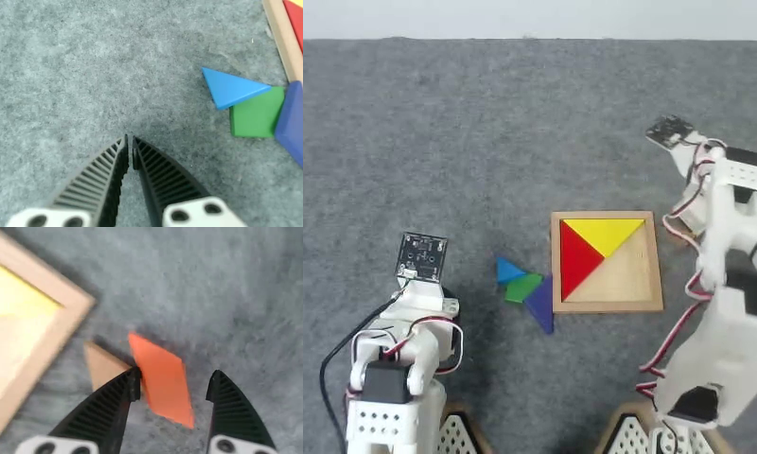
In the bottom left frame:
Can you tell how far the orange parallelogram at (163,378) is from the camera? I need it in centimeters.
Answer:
12.8 centimeters.
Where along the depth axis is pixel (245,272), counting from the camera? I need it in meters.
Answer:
0.128 meters.
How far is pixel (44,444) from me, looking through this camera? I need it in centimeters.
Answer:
7.2 centimeters.
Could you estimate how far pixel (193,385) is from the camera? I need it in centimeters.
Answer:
15.1 centimeters.
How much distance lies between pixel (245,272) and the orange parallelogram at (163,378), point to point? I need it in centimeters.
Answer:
7.9 centimeters.
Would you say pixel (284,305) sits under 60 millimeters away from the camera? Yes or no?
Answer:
No.
